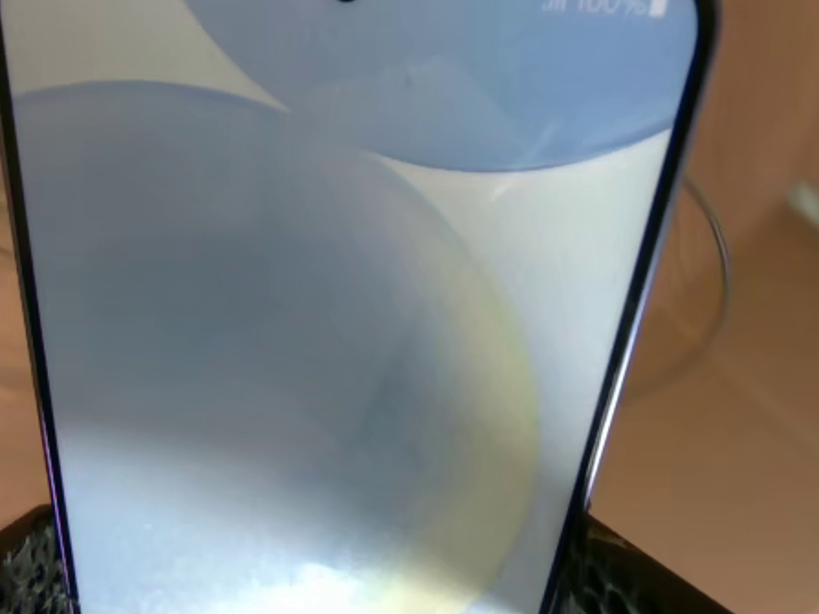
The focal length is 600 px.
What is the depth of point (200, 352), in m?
0.078
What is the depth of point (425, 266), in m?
0.074
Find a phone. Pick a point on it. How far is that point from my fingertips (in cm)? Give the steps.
Where the fingertips would meet: at (315, 538), depth ≈ 9.5 cm
Phone: at (341, 186), depth ≈ 7.1 cm
Ahead = object depth - fingertip depth = 7.1 - 9.5 = -2.4 cm
Right of the fingertips ≈ 0.3 cm
Down from the fingertips ≈ -5.1 cm
Total distance = √(ahead² + right² + down²) = √((-2.4)² + 0.3² + (-5.1)²) = 5.6 cm
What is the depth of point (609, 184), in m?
0.070
